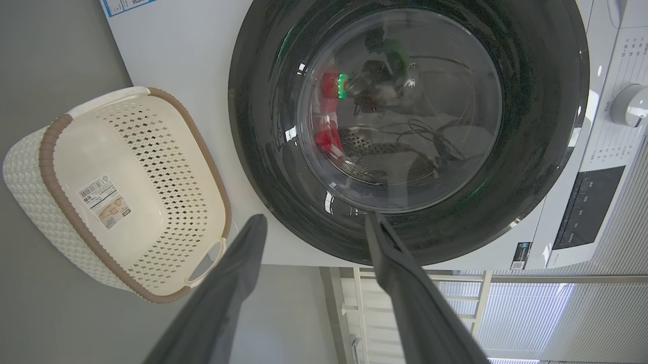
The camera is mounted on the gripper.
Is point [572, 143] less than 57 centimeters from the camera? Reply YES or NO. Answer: YES
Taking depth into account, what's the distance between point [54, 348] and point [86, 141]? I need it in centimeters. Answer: 28
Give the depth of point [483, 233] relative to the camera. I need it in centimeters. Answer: 36
